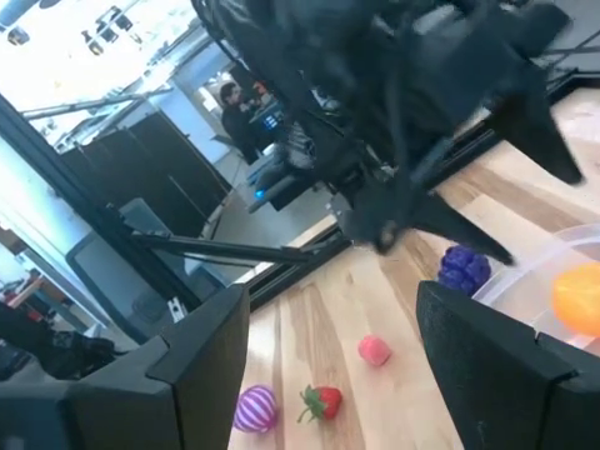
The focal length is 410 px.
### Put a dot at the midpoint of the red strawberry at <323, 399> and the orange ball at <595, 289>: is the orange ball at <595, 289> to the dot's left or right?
right

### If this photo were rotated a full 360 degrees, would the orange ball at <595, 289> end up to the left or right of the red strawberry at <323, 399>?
right

